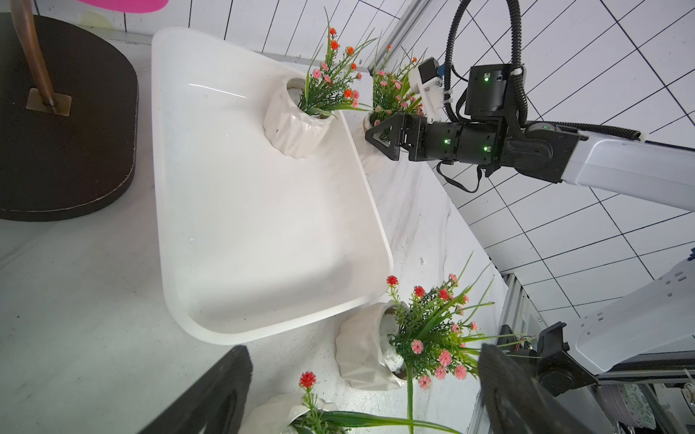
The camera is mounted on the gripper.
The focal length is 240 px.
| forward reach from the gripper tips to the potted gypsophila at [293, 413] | 1.6 in. |
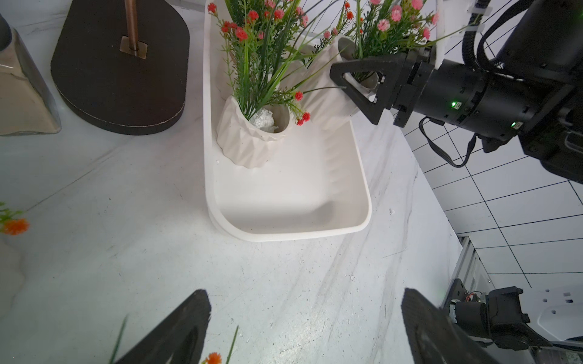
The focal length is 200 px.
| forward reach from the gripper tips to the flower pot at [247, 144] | 7.5 in. |
